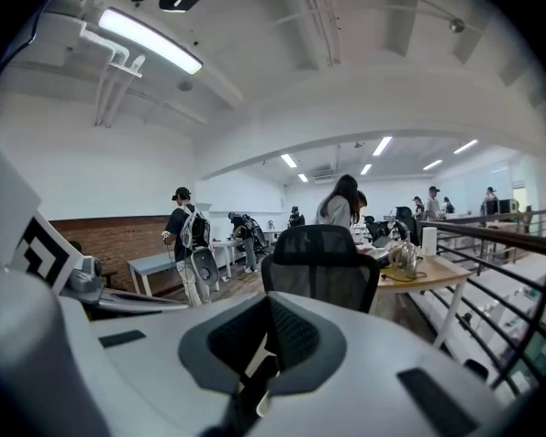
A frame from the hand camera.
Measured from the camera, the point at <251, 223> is 2975 millimeters away.
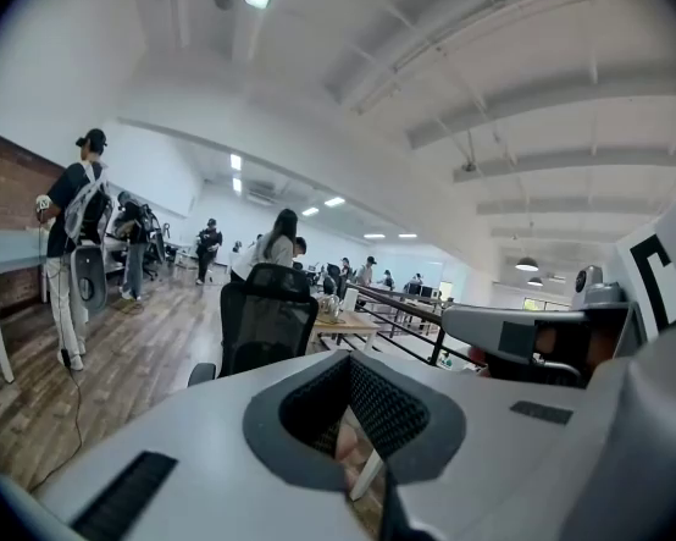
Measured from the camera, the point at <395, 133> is 2518 millimeters away.
